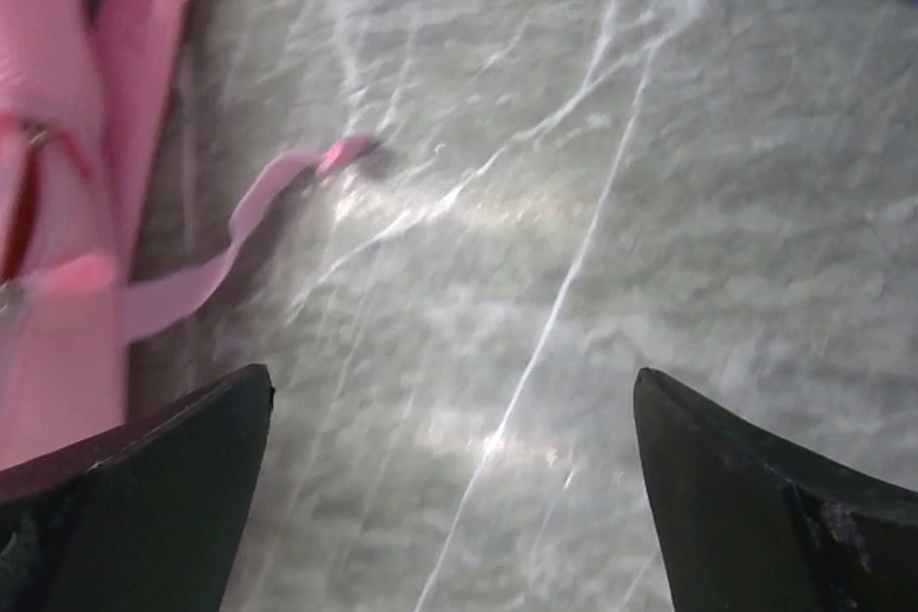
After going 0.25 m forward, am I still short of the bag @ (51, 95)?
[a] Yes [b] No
b
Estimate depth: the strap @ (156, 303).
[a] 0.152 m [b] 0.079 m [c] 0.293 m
c
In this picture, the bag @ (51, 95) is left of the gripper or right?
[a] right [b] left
b
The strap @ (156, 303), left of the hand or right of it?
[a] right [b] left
b
